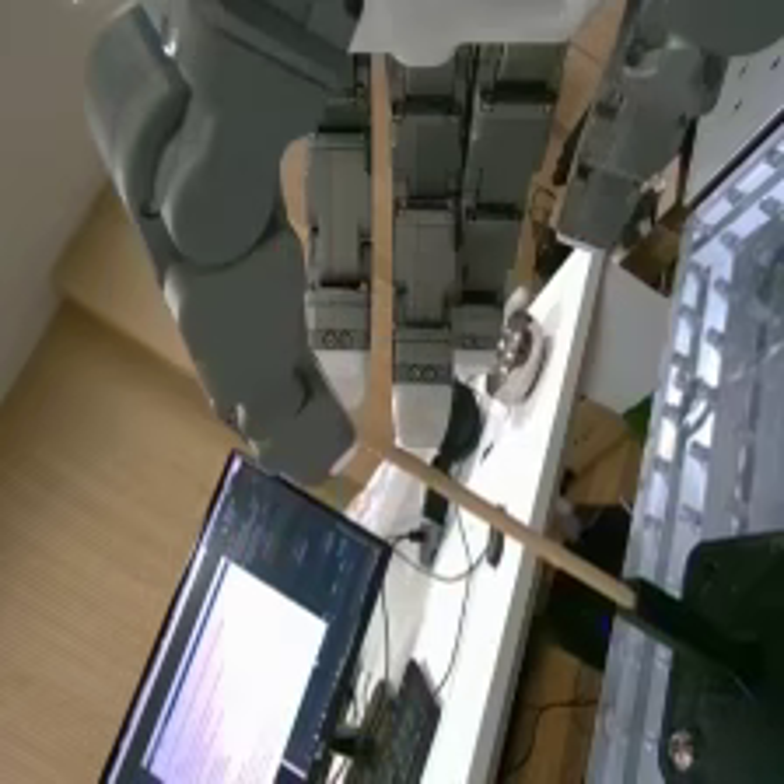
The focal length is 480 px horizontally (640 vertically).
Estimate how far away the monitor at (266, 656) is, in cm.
81.0
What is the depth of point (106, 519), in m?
2.386
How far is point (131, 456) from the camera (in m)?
2.481
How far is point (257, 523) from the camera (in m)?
0.859
